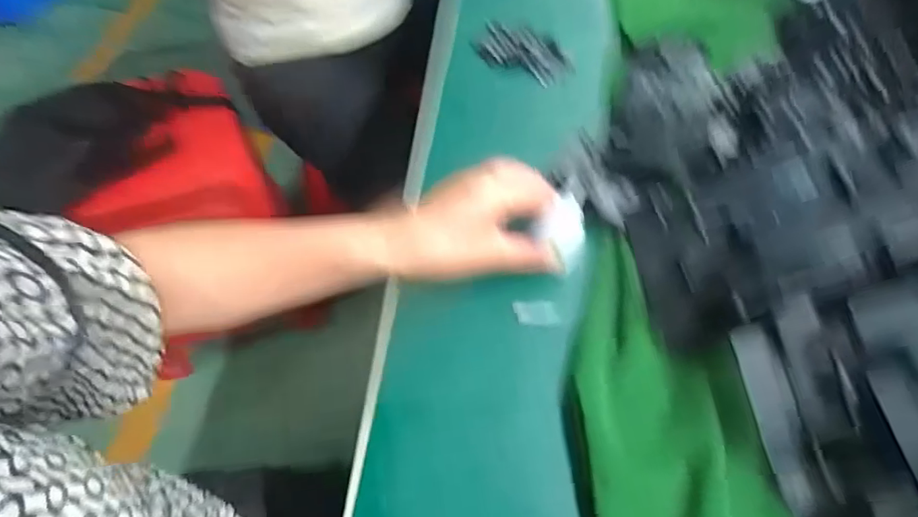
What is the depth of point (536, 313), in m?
0.360
